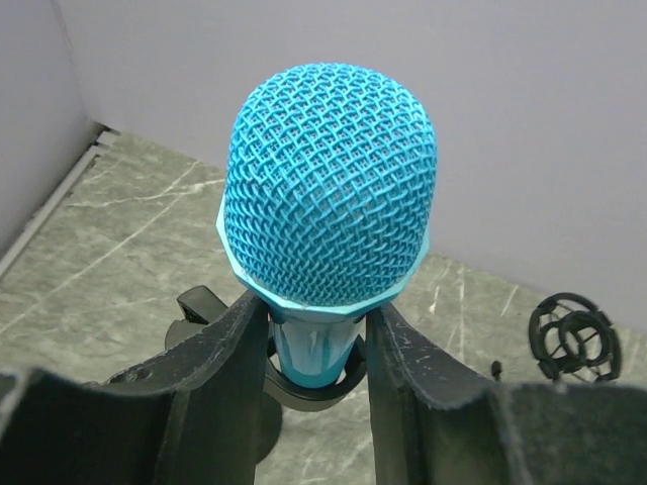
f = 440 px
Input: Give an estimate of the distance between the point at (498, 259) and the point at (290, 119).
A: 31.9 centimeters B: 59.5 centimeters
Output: B: 59.5 centimeters
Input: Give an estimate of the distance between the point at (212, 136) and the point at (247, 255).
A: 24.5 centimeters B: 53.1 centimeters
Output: B: 53.1 centimeters
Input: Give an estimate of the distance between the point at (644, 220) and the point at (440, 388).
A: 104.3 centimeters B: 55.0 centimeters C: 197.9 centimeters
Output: B: 55.0 centimeters
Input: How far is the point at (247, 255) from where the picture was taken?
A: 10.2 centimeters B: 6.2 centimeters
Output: A: 10.2 centimeters
